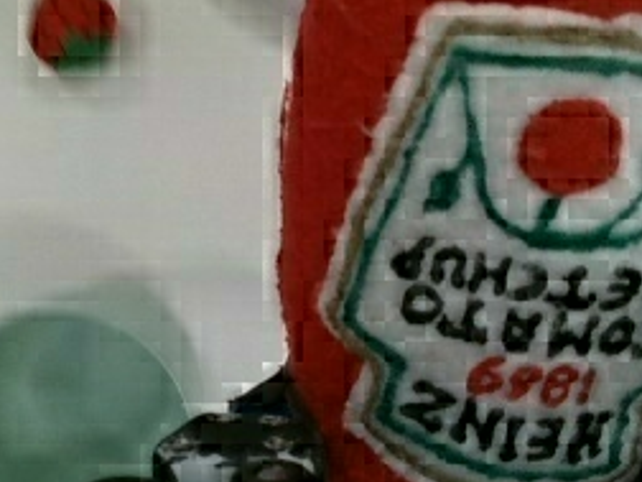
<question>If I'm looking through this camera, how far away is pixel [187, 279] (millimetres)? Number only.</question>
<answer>371</answer>
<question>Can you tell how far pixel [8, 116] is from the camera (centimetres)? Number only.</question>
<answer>37.0</answer>
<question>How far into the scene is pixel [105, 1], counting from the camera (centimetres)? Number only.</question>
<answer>37.8</answer>
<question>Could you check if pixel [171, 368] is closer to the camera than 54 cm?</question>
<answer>yes</answer>
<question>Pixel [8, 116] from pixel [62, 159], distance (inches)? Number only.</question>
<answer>1.3</answer>
